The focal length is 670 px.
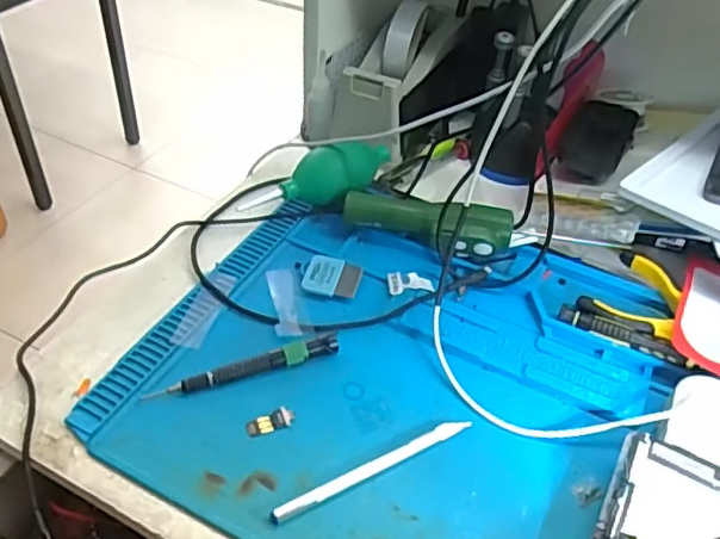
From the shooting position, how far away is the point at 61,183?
1724 millimetres

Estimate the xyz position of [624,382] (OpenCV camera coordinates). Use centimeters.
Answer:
(18.4, 7.9, 46.5)

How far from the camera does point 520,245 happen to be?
0.562 meters

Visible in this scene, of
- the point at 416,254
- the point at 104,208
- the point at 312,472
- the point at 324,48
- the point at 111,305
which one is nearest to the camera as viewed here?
the point at 312,472

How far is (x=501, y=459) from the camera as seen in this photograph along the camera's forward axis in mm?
420

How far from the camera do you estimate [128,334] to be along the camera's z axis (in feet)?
1.553

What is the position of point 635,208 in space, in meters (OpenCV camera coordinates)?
(0.222, -0.049, 0.537)

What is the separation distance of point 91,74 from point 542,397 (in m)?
1.794

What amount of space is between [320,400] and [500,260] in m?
0.204

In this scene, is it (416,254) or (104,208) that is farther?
(104,208)

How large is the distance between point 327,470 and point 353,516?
0.036m

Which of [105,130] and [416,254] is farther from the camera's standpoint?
[105,130]

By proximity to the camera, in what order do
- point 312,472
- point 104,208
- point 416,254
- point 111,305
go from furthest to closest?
point 104,208
point 416,254
point 111,305
point 312,472

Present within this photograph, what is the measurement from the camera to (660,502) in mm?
370

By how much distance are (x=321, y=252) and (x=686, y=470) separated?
0.986ft

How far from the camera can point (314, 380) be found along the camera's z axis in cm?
45.0

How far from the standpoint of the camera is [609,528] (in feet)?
1.182

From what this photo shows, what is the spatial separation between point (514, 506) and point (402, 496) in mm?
67

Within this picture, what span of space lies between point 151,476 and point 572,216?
37.1cm

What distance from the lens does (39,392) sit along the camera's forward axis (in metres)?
0.432

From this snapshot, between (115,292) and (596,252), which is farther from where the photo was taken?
(596,252)

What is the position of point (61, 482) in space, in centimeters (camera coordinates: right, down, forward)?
(-17.9, 12.8, 40.0)

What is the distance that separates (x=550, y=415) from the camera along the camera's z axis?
44.4 centimetres
